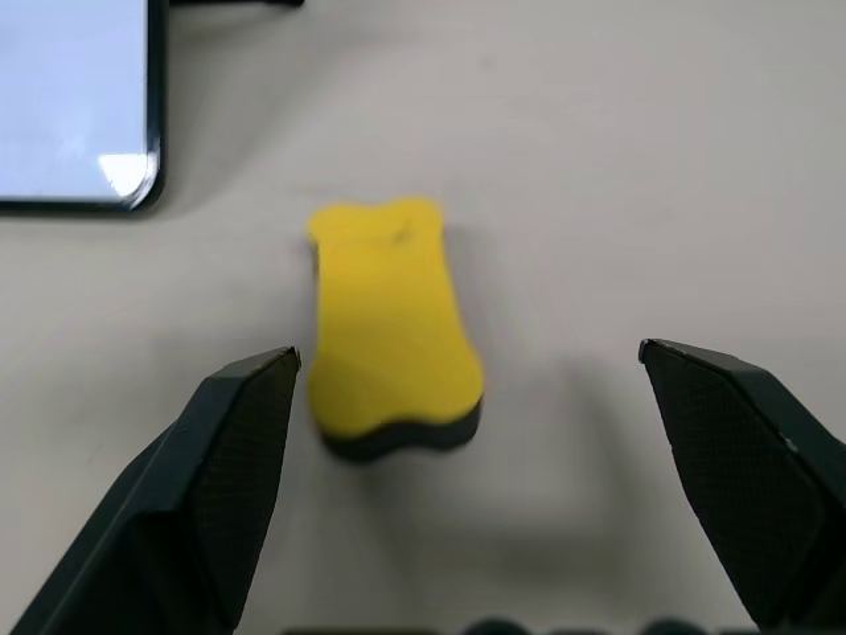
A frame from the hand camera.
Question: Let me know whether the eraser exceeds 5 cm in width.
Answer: nope

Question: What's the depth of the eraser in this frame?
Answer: roughly 11 cm

